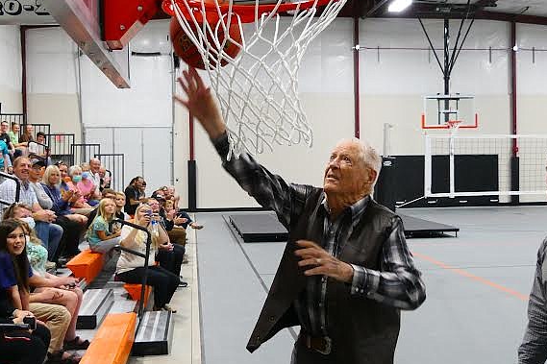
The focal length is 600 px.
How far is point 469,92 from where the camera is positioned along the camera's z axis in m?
20.5

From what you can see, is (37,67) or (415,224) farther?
(37,67)

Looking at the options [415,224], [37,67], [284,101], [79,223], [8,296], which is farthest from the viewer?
[37,67]

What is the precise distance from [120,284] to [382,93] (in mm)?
14041

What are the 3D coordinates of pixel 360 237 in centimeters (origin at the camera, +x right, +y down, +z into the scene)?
(33, 21, 227)

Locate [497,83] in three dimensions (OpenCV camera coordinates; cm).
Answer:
(767, -339, 2061)

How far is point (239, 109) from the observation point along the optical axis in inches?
136

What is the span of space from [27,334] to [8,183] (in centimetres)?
448

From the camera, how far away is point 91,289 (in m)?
7.38

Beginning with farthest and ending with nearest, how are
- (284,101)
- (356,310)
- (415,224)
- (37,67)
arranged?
(37,67)
(415,224)
(284,101)
(356,310)

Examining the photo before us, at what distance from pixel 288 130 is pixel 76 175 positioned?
27.9 feet

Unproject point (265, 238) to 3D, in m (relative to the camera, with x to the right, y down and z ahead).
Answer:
(-0.16, 1.19, 12.55)

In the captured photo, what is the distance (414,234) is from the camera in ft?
43.0

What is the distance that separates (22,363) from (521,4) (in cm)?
1945

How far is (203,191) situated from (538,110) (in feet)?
38.7

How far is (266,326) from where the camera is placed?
226cm

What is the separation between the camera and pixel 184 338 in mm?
6046

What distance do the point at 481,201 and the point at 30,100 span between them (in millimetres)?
15074

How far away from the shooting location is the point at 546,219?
53.0 feet

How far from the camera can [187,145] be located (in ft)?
62.9

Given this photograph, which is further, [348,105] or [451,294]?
[348,105]

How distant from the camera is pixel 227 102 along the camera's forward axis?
11.4 feet
